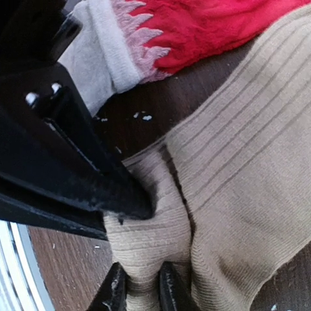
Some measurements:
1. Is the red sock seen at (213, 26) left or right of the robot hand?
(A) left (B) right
(B)
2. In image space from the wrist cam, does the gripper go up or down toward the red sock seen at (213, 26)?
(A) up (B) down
(A)
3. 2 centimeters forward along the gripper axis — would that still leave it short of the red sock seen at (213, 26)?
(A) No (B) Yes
(B)
